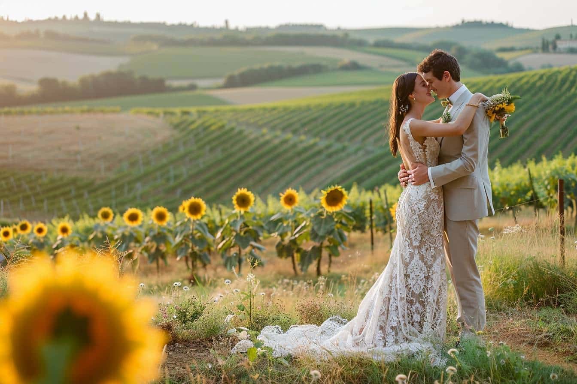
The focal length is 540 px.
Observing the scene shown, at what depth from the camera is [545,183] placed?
35.7ft

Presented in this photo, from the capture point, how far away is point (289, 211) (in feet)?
28.9

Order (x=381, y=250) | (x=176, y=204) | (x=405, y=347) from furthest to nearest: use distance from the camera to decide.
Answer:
(x=176, y=204), (x=381, y=250), (x=405, y=347)

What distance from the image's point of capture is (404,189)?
12.5 ft

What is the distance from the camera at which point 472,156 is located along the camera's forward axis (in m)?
3.37

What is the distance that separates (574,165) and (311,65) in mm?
54072

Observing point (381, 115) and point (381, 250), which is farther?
point (381, 115)

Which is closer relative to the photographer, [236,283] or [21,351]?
[21,351]

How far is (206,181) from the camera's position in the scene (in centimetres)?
2745

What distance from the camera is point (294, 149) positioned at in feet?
97.5

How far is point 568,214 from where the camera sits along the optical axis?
1095cm

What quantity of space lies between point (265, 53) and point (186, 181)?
46.6m

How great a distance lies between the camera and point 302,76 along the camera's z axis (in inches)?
2413

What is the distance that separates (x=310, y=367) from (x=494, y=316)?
1878 mm

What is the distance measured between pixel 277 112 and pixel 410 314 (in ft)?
120

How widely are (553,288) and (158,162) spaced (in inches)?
1092

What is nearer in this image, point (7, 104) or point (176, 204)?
point (176, 204)

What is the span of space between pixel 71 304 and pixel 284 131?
110 ft

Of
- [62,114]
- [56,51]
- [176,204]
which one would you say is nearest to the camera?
[176,204]

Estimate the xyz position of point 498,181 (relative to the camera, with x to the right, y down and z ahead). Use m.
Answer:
(4.80, -0.24, 12.34)

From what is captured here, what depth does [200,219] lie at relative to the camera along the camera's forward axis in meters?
9.34

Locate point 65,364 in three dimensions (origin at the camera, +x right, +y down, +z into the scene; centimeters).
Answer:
(-25, 19, 61)

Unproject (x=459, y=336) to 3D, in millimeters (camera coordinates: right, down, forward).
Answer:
(1148, 975, 3629)
